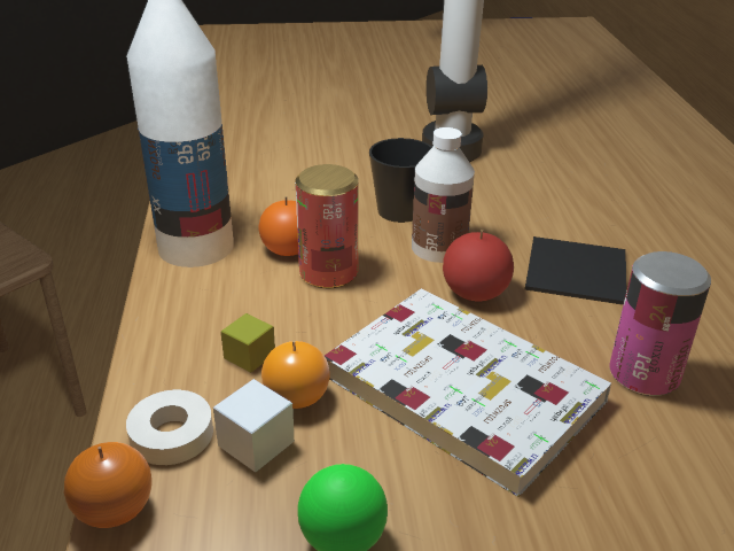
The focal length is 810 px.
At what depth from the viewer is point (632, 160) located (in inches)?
45.56

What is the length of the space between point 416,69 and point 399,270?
647 millimetres

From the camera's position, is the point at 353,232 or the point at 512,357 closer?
the point at 512,357

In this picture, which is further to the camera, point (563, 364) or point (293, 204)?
point (293, 204)

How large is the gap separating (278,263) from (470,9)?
41.2 cm

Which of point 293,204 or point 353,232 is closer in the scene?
point 353,232

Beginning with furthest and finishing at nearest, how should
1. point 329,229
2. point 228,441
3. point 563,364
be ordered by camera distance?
point 329,229 → point 563,364 → point 228,441

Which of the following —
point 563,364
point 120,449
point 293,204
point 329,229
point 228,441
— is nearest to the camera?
point 120,449

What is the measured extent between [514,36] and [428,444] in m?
1.132

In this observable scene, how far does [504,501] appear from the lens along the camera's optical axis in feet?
2.123

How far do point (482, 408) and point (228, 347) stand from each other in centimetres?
24.7

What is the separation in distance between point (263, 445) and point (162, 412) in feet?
0.349

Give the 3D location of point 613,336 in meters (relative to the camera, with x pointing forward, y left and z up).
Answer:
(0.822, -0.250, -0.062)

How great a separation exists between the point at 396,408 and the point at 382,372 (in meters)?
0.039

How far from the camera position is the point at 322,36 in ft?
5.242

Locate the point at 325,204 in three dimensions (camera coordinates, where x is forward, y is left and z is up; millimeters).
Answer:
(823, 43, 72)

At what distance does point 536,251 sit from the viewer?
3.095 feet

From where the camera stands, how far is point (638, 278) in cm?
70.0

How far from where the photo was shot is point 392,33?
161.4cm

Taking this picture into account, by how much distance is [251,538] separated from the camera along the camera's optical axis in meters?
0.614

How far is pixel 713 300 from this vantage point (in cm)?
87.7

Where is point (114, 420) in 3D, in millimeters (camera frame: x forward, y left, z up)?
(716, 224, -129)

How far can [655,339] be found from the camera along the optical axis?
71.0 cm
